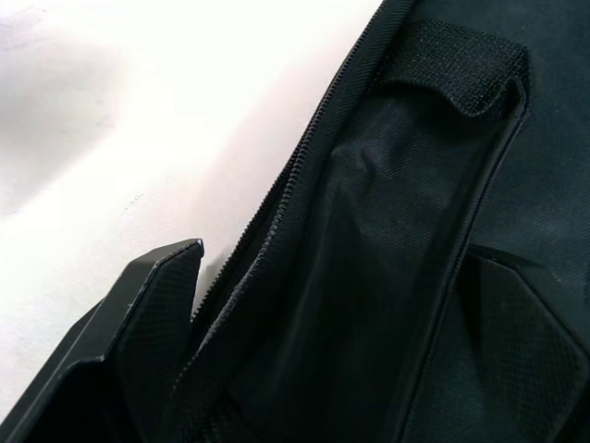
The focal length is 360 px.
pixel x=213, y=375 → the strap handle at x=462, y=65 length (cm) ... 11
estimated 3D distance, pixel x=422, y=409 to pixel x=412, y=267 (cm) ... 3
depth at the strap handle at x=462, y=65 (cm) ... 10
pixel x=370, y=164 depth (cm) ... 10
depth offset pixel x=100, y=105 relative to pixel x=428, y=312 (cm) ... 5
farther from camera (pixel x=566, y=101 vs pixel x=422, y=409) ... pixel x=566, y=101
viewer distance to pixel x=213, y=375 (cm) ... 9
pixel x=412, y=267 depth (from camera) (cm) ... 10
